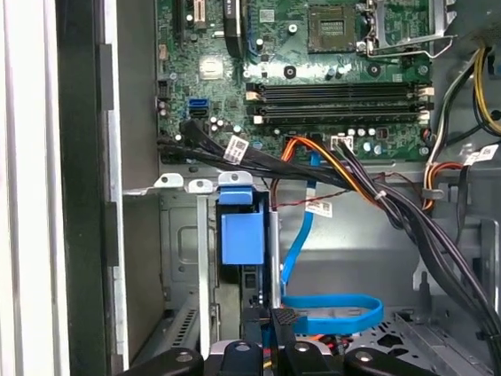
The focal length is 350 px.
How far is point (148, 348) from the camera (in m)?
0.255
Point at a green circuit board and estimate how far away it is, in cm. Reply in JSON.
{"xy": [309, 27], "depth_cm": 31.4}
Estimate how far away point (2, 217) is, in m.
0.350
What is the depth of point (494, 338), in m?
0.201
